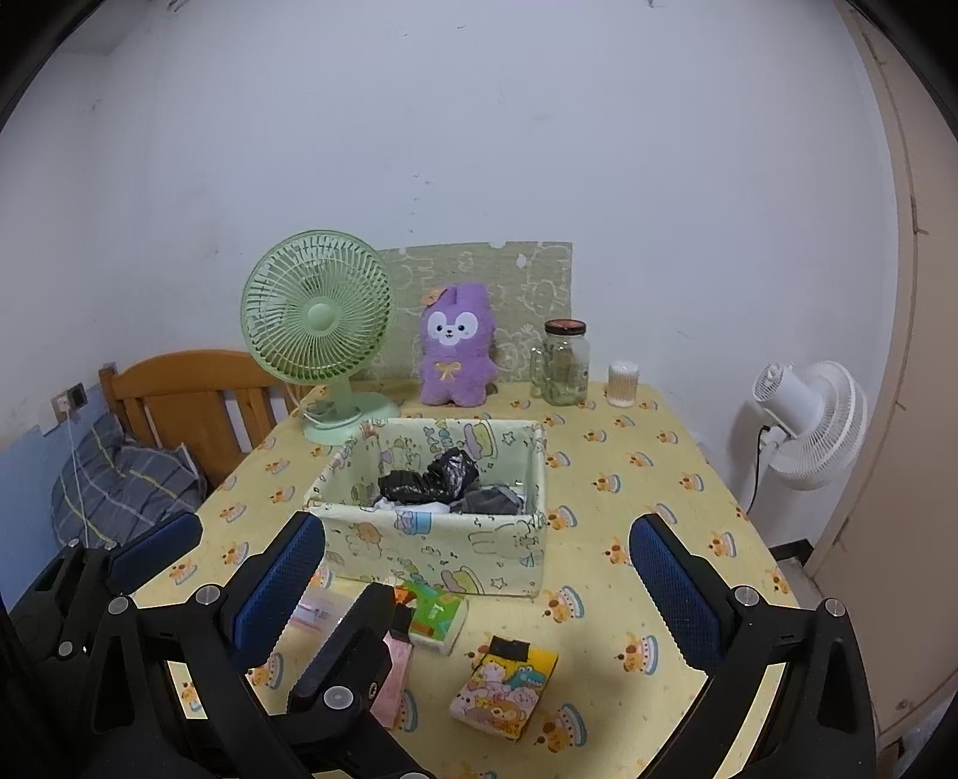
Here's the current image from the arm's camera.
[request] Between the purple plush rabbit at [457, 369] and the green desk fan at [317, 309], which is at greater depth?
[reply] the purple plush rabbit
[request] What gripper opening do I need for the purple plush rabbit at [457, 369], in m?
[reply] around 0.120 meters
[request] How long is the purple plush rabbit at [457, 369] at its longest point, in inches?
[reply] around 8.7 inches
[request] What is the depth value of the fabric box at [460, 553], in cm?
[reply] around 26.9 centimeters
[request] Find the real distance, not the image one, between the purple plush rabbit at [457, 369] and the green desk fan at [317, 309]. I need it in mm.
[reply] around 269 millimeters
